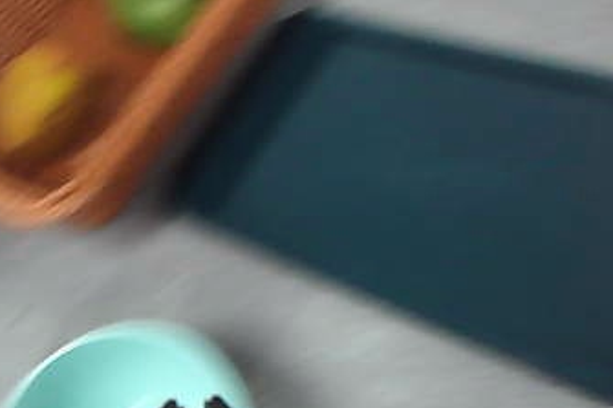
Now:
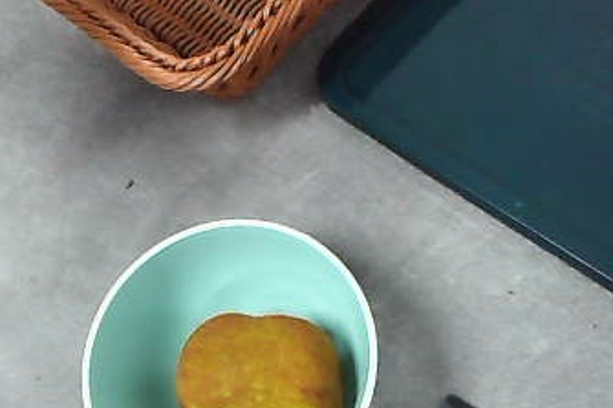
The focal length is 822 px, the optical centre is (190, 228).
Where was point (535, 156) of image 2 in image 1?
[365, 229]
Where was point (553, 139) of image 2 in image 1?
[377, 212]
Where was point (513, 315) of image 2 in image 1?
[372, 371]
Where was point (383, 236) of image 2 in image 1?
[250, 324]
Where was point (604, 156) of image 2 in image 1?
[421, 218]
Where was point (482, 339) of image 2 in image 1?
[349, 398]
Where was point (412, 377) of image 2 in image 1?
out of view
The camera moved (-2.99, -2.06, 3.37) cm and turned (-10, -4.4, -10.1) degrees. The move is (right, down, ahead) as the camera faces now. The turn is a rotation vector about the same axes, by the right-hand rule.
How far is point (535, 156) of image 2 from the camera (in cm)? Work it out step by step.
Match in image 1: (365, 229)
Lens distortion: small
Without the rotation = (365, 229) rotated by (10, 4.4, 10.1) degrees = (444, 121)
Shift in x = 444 - 535 = -91 px
Pixels from centre = 444 - 190 = 254 px
Depth = (focal length * move right - pixels from centre * move ahead) / shift = (822 * (-2.99) - 254 * 3.37) / (-91) = (-2457.78 - 855.98) / (-91) = -3313.76 / (-91) = 36.4 cm
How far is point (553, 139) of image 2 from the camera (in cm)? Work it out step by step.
Match in image 1: (377, 212)
Lens distortion: small
Without the rotation = (377, 212) rotated by (10, 4.4, 10.1) degrees = (461, 106)
Shift in x = 461 - 553 = -92 px
Pixels from centre = 461 - 190 = 271 px
Depth = (focal length * move right - pixels from centre * move ahead) / shift = (822 * (-2.99) - 271 * 3.37) / (-92) = (-2457.78 - 913.27) / (-92) = -3371.05 / (-92) = 36.6 cm
